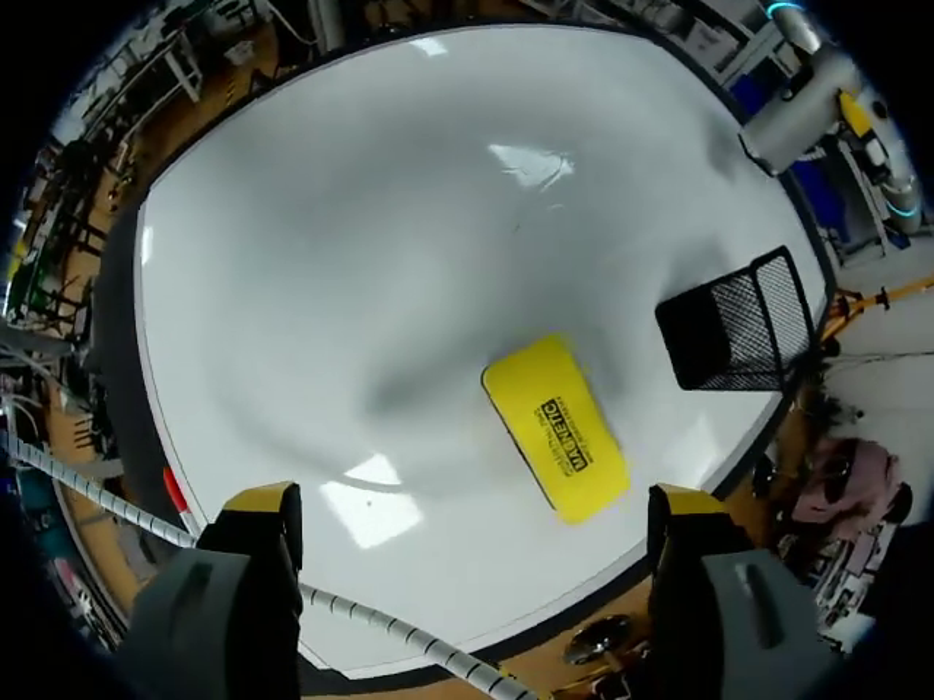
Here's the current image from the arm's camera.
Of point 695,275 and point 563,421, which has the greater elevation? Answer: Point 563,421
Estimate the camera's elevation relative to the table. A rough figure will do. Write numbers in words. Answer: Eighteen centimetres
